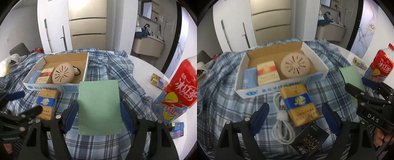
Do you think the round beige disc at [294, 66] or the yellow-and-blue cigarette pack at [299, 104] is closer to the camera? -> the yellow-and-blue cigarette pack
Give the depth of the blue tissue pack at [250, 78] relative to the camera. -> 0.169 metres
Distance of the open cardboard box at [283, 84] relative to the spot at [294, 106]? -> 0.056 metres
